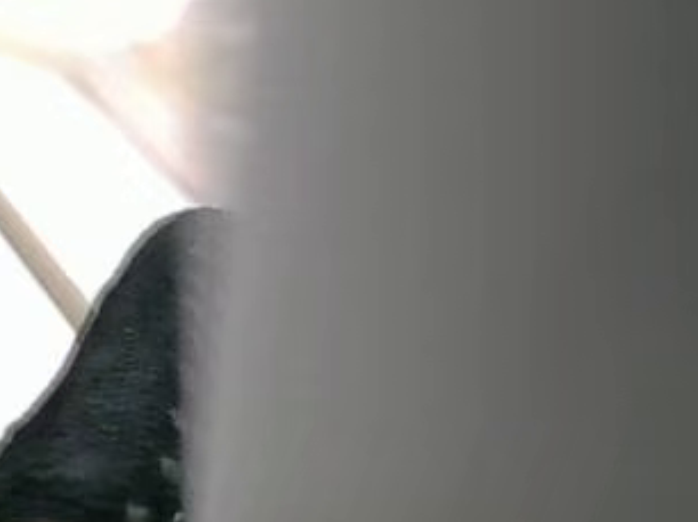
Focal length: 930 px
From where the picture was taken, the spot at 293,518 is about 6.5cm away.
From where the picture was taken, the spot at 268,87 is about 5.1cm away.
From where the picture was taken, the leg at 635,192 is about 4.6cm away.
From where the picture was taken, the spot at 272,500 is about 6.5cm away.
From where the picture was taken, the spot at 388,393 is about 5.7cm away.
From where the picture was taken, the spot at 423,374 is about 5.5cm away.
